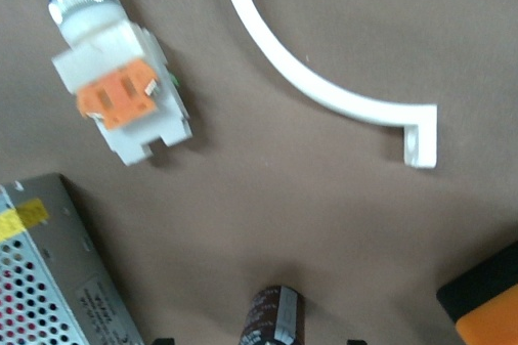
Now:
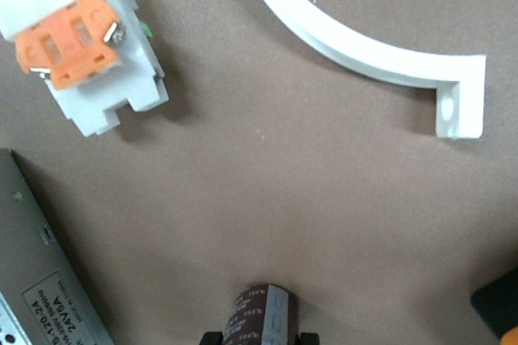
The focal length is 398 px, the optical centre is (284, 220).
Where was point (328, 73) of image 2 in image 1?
[318, 113]
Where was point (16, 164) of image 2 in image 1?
[64, 185]
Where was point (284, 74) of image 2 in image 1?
[283, 114]
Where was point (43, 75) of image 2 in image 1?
[97, 119]
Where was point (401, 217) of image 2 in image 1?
[378, 227]
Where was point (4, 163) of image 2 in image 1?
[55, 185]
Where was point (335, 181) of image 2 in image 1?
[324, 199]
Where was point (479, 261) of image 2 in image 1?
[442, 263]
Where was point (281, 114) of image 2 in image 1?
[280, 145]
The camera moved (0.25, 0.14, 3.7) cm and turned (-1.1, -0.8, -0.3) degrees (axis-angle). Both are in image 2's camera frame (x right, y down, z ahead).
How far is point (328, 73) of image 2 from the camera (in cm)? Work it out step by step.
Same point in image 1: (318, 113)
Lens distortion: small
Corrected for the turn = (318, 113) rotated by (1.1, 0.8, 0.3) degrees = (324, 105)
Disparity in y = 105 − 73 = 32 px
Pixels from centre = 105 − 220 = -115 px
Depth = (focal length × move down − pixels from centre × move ahead) ÷ disparity = (398 × 0.14 − (-115) × 3.7) ÷ 32 = (55.72 − (-425.5)) ÷ 32 = 481.22 ÷ 32 = 15.0 cm
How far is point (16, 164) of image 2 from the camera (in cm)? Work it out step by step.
Same point in image 1: (64, 185)
Lens distortion: small
Corrected for the turn = (64, 185) rotated by (1.1, 0.8, 0.3) degrees = (71, 176)
Disparity in x = 71 − 16 = 55 px
Pixels from centre = 71 − 284 = -213 px
Depth = (focal length × move right − pixels from centre × move ahead) ÷ disparity = (398 × 0.25 − (-213) × 3.7) ÷ 55 = (99.5 − (-788.1)) ÷ 55 = 887.6 ÷ 55 = 16.1 cm
